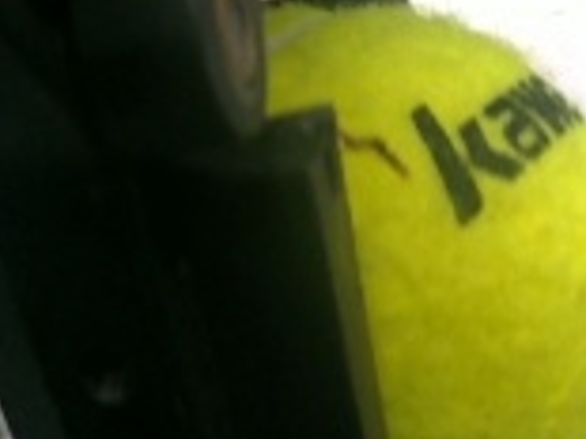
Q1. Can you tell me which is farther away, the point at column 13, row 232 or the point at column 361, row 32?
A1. point at column 361, row 32

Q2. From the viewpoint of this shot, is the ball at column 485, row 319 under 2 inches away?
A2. Nope.

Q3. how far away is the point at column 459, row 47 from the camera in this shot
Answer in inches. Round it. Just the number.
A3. 3

